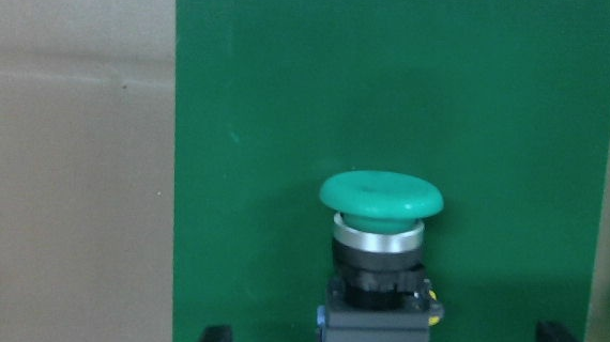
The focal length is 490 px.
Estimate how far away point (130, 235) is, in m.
0.242
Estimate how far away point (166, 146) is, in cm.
23.6
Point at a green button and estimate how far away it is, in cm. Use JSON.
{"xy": [377, 201], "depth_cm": 14.5}
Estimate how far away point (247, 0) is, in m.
0.157
